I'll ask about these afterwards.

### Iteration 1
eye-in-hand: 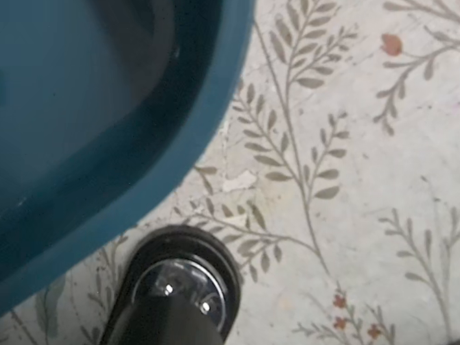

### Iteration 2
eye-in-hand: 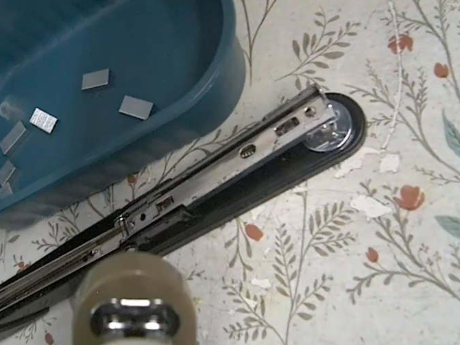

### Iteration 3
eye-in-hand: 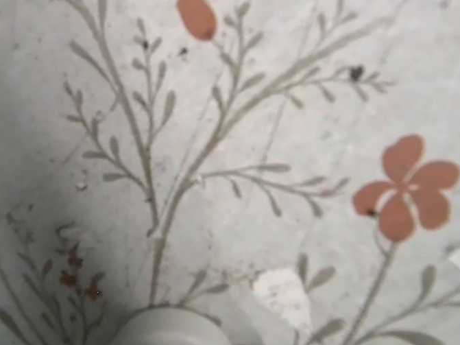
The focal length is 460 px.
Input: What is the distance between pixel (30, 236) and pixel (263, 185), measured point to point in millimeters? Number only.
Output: 49
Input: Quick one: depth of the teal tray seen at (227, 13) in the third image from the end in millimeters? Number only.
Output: 77
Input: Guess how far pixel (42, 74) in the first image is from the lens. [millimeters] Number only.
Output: 137
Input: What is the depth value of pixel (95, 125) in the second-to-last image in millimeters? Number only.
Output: 327
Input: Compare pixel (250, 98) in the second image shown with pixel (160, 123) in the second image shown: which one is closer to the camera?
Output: pixel (160, 123) in the second image shown
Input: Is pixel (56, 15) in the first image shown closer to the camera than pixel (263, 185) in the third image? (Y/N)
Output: N
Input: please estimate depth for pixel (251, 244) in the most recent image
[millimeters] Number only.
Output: 97
